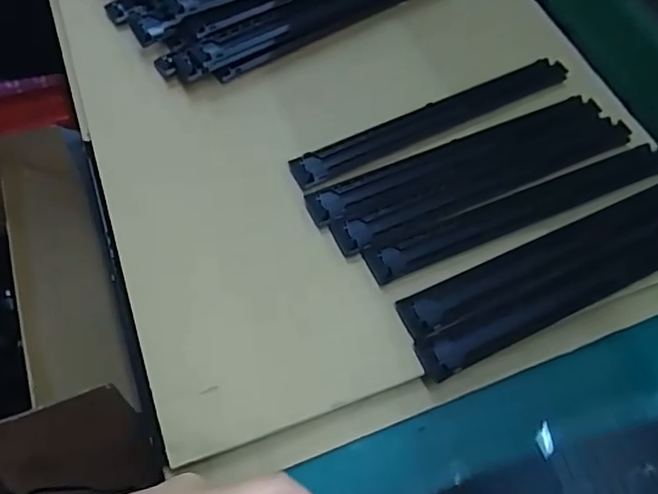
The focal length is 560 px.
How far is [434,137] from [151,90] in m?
0.213

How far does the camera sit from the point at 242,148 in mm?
390

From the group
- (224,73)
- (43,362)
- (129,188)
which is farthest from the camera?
(43,362)

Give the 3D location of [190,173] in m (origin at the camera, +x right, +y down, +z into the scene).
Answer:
(-0.094, -0.050, 0.381)

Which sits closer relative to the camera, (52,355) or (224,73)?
(224,73)

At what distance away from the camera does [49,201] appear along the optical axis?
0.772m

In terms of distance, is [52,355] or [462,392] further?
[52,355]

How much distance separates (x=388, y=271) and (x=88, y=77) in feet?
0.882

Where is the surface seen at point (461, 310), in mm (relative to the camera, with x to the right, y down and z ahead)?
(79, 38, 333)

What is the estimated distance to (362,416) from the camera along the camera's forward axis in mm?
318

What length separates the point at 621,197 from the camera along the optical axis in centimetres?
38.5

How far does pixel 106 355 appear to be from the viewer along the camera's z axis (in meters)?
0.829

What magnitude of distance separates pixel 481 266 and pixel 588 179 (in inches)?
4.47

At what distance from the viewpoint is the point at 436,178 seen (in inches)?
15.04

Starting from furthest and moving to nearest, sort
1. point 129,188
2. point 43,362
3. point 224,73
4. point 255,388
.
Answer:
point 43,362 → point 224,73 → point 129,188 → point 255,388

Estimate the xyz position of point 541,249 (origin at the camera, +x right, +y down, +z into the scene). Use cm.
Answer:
(13.7, 0.2, 36.1)

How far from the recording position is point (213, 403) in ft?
0.995

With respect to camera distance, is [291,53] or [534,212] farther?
[291,53]

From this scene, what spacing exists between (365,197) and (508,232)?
0.096m

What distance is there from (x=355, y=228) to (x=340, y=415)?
114 mm

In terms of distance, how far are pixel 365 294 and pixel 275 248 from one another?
63 mm

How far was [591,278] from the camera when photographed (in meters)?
0.351

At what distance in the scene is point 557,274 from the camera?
350mm
